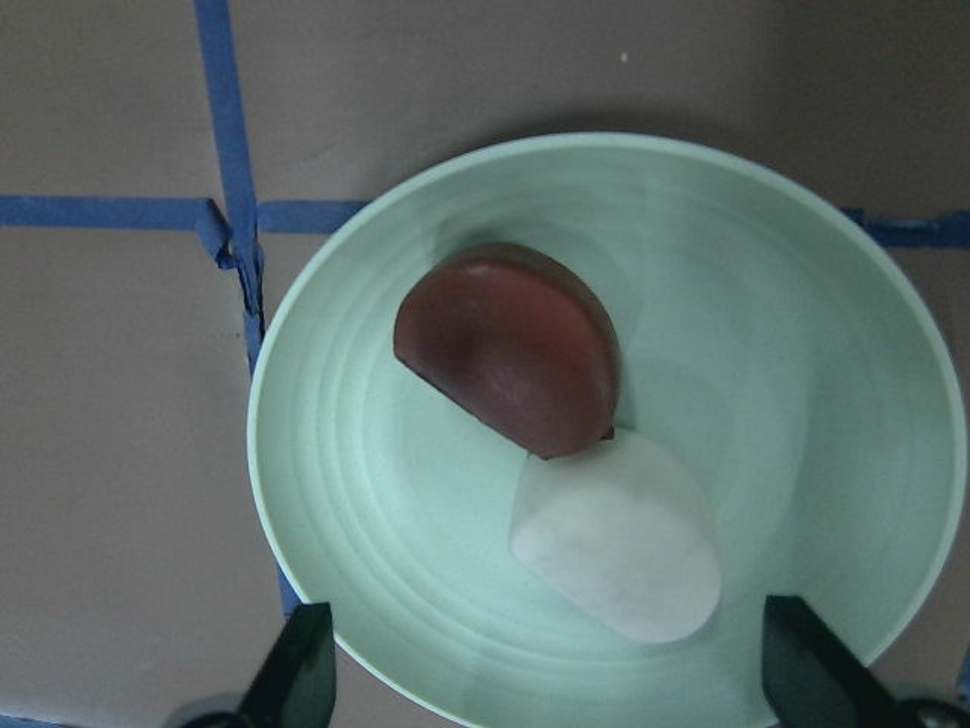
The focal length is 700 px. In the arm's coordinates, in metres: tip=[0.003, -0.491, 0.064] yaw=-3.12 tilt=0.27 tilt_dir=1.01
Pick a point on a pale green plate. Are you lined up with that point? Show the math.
Pale green plate: at (785, 360)
Spot straight below the gripper: (552, 543)
Error right in the picture ≈ 0.063 m
Error up in the picture ≈ 0.042 m
Picture right, in the arm's axes = (cos(yaw), sin(yaw)) = (cos(-3.12), sin(-3.12)) = (-1.000, -0.022)
Picture up, in the arm's axes = (-sin(yaw), cos(yaw)) = (0.022, -1.000)
Move = error right × picture right + error up × picture up = 0.063 × (-1.000, -0.022) + 0.042 × (0.022, -1.000) = (-0.062, -0.043) m
Goal = tip + move = (0.003, -0.491) + (-0.062, -0.043) = (-0.059, -0.534) m
Length of the move = √((-0.062)² + (-0.043)²) = 0.075 m
Lined up (within 0.02 m)? 0.075 ≥ 0.02, so no
